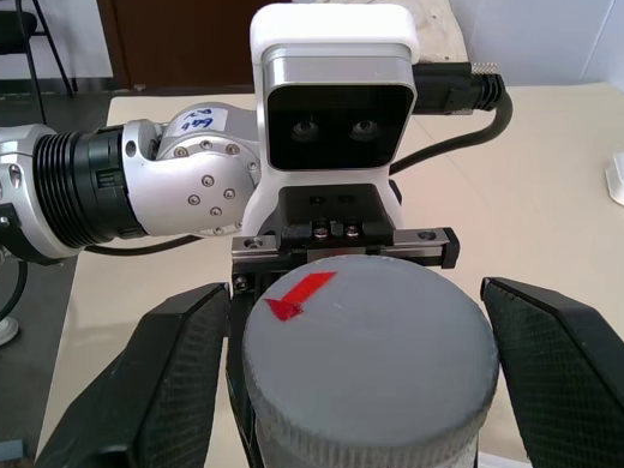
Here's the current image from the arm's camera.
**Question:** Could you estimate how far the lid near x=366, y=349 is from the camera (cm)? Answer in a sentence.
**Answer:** The distance between the lens and the lid near x=366, y=349 is 8.6cm.

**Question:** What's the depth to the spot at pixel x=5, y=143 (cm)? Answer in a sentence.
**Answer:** The distance between the lens and the spot at pixel x=5, y=143 is 21.9cm.

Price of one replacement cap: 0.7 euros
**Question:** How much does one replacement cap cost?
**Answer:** 0.7 euros

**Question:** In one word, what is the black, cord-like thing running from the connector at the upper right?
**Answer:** Cable

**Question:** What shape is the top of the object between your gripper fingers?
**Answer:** It is round, like a flat disc.

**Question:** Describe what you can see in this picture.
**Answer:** A grey-topped container with a red mark sits between two black gripper fingers, with a white and silver robot arm carrying a camera-like unit behind it on a pale tabletop.

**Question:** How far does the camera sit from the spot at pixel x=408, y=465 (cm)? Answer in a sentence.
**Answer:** The spot at pixel x=408, y=465 lies at roughly 7.4cm from the camera.

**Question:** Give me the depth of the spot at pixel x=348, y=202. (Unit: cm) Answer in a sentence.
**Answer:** Seen from the camera, the spot at pixel x=348, y=202 lies at a depth of 16.6cm.

